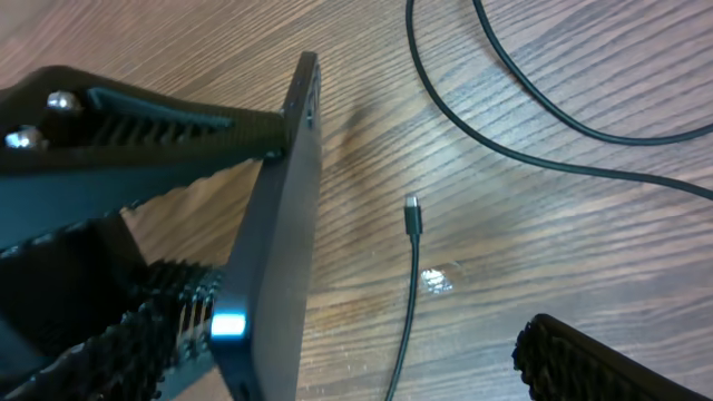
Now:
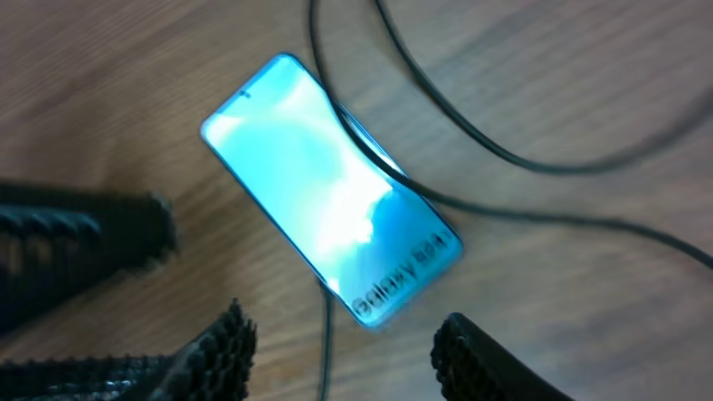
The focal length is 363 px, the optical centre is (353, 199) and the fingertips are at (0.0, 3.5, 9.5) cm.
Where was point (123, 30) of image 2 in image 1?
[260, 25]
